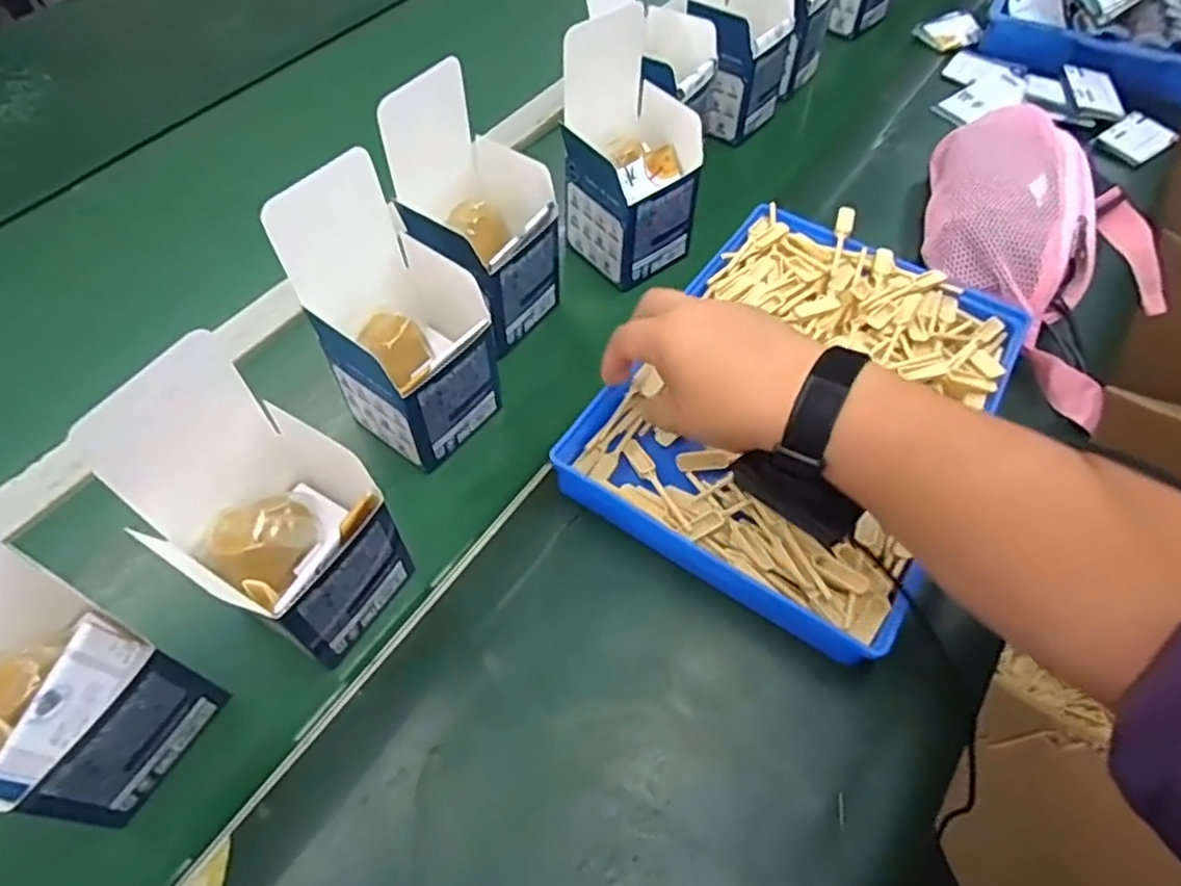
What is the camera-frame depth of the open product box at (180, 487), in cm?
38.3
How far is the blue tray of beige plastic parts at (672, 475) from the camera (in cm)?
49.5
